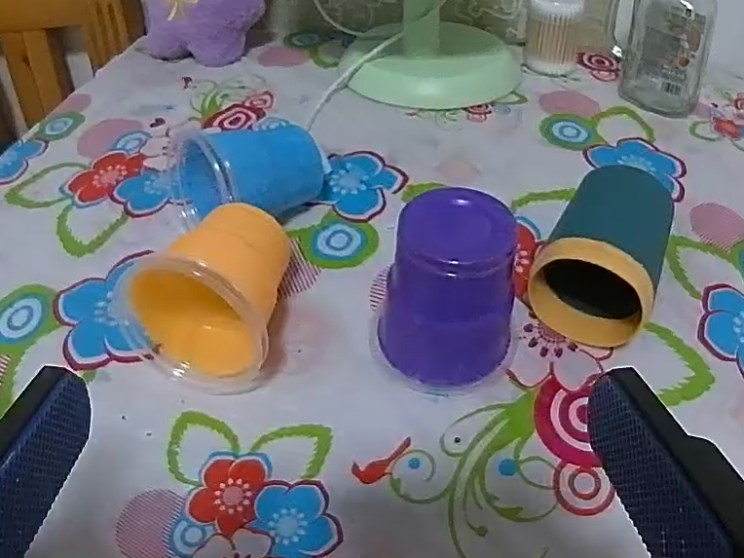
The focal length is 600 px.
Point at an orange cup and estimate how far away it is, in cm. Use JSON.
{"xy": [241, 249], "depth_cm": 28.3}
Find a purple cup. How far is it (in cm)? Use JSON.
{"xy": [441, 333], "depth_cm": 26.0}
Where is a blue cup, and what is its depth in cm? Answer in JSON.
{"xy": [269, 166], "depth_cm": 35.5}
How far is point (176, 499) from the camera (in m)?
0.235
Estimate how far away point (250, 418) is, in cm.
27.1
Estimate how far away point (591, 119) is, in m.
0.483
